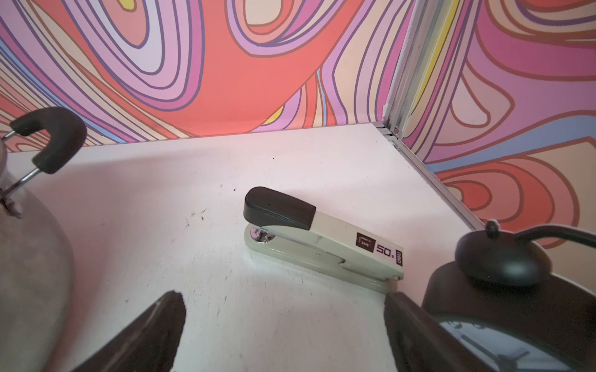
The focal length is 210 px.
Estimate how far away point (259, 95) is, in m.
0.405
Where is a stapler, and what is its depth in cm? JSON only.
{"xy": [322, 245], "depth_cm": 18.6}
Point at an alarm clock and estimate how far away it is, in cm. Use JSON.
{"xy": [500, 306], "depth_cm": 10.7}
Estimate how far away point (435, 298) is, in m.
0.133
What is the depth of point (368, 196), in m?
0.287
